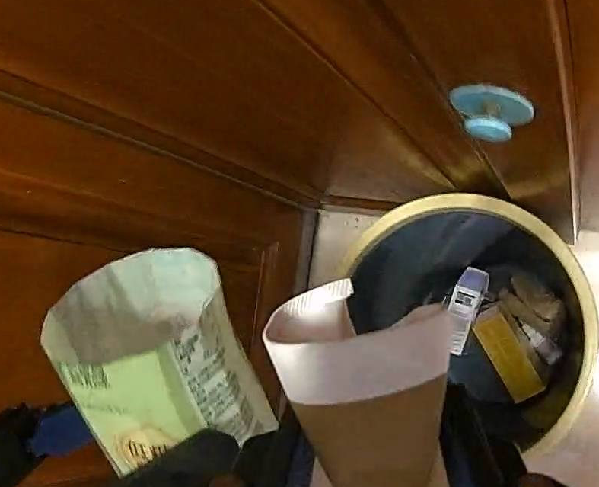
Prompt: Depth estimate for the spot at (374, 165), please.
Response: Approximately 14.3 in.

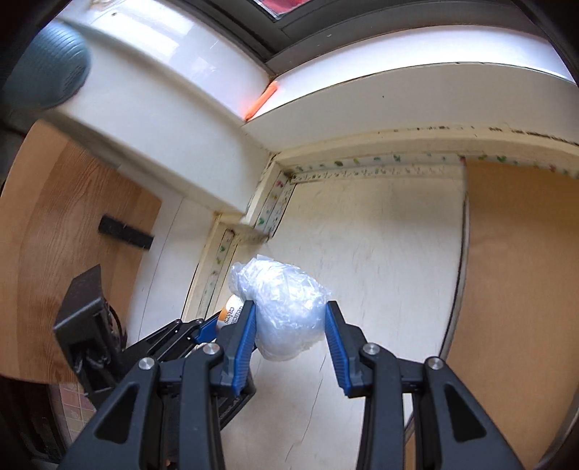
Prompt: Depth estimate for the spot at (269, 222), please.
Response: Approximately 12.4 in.

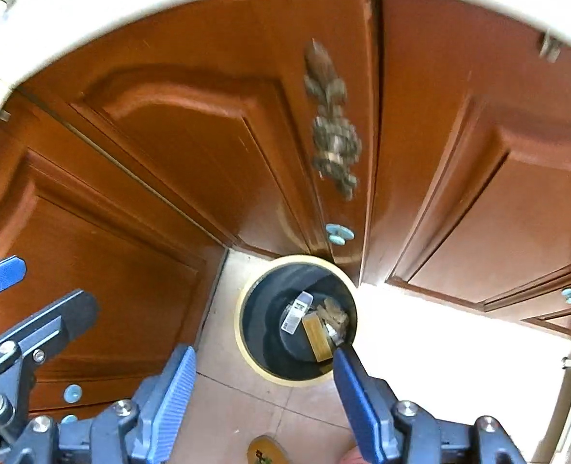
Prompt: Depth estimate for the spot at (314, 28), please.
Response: Approximately 4.6 in.

